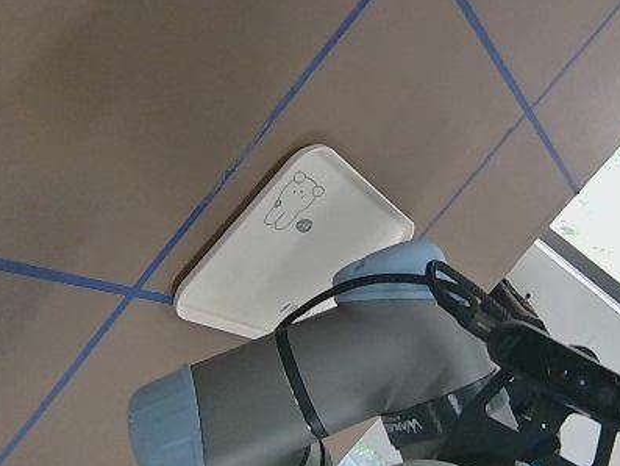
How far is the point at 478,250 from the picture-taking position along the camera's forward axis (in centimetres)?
114.7

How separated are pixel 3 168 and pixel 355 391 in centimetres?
27.6

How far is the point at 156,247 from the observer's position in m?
0.650

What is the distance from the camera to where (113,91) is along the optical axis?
1.696 ft

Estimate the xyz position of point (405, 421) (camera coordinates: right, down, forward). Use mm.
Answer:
(62, 124, 467)

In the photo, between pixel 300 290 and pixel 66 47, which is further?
pixel 300 290

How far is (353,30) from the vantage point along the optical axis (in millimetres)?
632

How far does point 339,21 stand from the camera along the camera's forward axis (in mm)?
612

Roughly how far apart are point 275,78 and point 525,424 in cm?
36.0

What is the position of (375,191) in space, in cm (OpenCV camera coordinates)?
(7.3, -4.6, 80.8)

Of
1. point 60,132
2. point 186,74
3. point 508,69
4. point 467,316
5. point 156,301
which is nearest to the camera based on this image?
point 467,316

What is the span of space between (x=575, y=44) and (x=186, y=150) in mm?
558

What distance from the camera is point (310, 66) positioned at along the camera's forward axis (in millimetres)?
625

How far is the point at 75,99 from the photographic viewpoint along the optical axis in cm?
50.2

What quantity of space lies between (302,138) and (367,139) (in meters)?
0.097

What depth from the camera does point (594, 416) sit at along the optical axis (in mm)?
333

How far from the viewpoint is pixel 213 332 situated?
2.605 ft

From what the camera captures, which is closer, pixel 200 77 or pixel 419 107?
pixel 200 77

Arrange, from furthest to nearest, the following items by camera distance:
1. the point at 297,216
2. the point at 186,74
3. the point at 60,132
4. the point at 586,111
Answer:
1. the point at 586,111
2. the point at 297,216
3. the point at 186,74
4. the point at 60,132

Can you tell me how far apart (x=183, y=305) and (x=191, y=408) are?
0.265 meters

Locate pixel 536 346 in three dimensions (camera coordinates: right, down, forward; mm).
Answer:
(112, 56, 349)

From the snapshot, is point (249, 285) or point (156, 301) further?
point (249, 285)

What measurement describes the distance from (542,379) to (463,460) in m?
0.059
